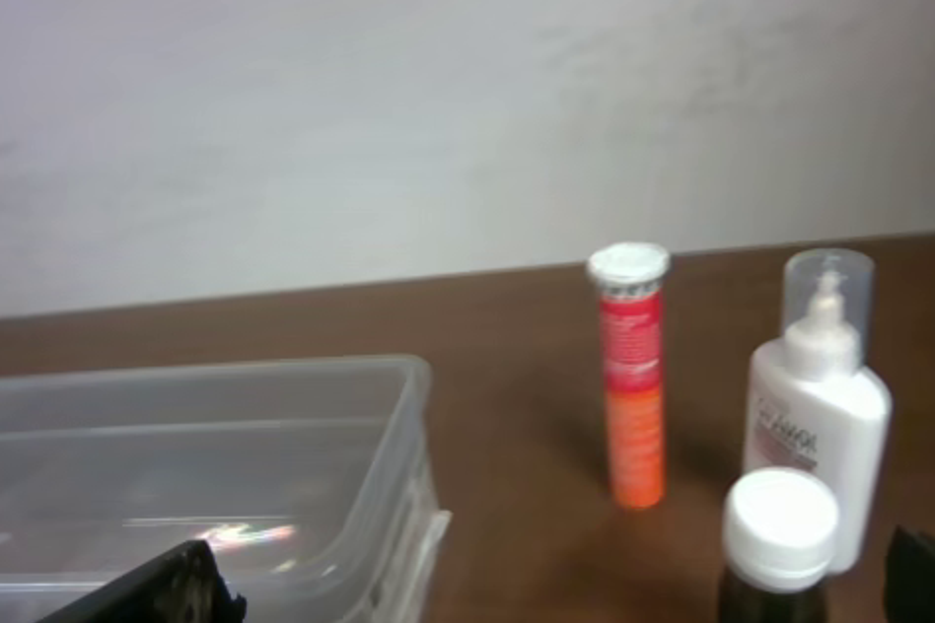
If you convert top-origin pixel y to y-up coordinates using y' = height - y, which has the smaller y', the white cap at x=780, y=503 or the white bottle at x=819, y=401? the white cap
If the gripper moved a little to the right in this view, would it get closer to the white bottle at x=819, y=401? yes
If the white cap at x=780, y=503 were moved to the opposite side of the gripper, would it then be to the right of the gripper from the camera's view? no
